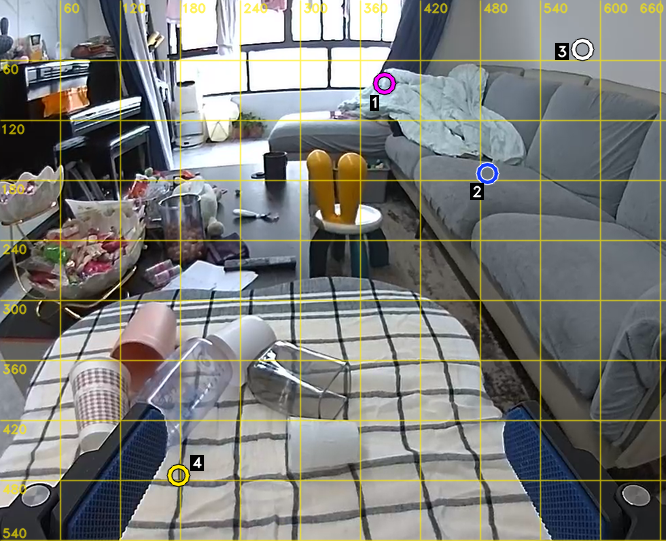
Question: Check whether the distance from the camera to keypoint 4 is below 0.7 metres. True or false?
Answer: true

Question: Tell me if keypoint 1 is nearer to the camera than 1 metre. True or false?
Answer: false

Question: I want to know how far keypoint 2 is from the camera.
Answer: 1.56 metres

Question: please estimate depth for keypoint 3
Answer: 1.71 metres

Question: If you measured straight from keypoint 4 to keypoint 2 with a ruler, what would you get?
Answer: 1.55 metres

